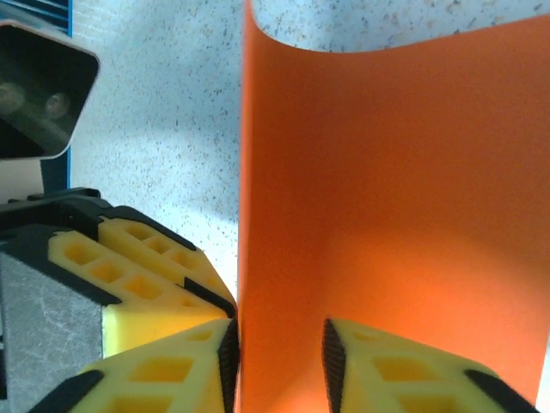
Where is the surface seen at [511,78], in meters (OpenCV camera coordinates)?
(0.075, -0.042, 0.105)

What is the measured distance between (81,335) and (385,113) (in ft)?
0.417

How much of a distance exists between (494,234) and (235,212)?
0.489 ft

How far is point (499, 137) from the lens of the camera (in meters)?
0.107

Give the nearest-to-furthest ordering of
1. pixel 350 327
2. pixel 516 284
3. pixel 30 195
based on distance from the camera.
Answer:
pixel 350 327 < pixel 516 284 < pixel 30 195

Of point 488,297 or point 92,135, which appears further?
point 92,135

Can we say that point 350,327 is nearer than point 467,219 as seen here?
Yes

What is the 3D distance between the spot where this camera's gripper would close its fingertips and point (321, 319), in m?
0.069

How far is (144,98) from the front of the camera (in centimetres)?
32.9

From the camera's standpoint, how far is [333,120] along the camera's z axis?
147 mm

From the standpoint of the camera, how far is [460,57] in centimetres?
11.5

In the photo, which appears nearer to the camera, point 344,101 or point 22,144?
point 22,144

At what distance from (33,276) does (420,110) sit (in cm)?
13.5

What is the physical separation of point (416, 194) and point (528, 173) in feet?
0.112

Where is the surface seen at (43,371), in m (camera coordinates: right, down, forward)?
(-0.067, 0.046, 0.096)

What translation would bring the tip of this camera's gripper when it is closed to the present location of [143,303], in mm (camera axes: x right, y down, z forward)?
(-40, -7, 5)

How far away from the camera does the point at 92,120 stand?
0.472 metres

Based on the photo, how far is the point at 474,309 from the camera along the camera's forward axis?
114 millimetres

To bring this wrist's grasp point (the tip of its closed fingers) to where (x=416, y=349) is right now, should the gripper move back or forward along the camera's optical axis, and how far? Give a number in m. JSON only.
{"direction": "back", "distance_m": 0.023}

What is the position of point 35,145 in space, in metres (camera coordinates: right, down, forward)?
(-0.088, -0.023, 0.122)

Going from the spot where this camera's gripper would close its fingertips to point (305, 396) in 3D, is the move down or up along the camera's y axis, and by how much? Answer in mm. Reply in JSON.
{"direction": "down", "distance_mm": 56}

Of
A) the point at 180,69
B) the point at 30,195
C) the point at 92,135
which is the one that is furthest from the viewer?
the point at 92,135

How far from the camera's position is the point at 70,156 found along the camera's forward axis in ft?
1.875

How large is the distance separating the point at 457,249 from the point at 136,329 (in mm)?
106

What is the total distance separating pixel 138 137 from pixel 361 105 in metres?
0.271

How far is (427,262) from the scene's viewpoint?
123 mm

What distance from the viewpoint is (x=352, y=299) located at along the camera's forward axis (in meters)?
0.144
